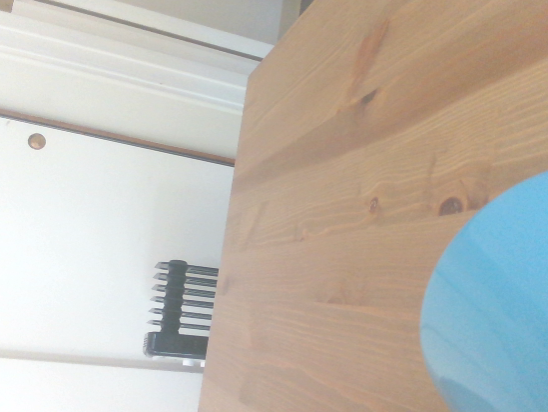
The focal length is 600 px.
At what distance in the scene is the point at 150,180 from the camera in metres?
2.318

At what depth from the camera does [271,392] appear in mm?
472

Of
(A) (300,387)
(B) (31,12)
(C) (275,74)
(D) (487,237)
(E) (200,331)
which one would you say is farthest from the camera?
(E) (200,331)

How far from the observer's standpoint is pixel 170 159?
2.353 meters

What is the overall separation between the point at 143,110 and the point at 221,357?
1.864 m

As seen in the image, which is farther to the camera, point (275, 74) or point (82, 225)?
point (82, 225)

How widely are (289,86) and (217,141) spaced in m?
1.894

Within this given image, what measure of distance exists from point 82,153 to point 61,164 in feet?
0.278

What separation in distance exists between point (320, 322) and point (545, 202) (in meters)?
0.290

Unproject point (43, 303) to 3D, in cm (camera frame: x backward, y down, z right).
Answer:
(-214.3, 34.5, -81.5)

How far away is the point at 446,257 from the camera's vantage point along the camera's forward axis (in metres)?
0.148

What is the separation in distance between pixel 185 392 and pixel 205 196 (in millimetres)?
747

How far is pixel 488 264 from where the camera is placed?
132 mm

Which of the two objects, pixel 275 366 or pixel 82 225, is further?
pixel 82 225

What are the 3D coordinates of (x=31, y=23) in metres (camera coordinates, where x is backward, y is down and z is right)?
(-1.606, -0.481, -0.640)

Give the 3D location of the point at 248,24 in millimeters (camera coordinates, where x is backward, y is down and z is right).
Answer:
(-3064, -916, -131)

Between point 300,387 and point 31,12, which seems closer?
point 300,387

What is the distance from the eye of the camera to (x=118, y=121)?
231.9 cm

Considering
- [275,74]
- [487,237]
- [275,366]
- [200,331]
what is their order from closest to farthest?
[487,237], [275,366], [275,74], [200,331]

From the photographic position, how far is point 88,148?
2.259 m

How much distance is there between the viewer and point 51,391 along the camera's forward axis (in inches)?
83.15

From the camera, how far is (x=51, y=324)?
2142 millimetres

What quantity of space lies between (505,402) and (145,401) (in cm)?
225.7
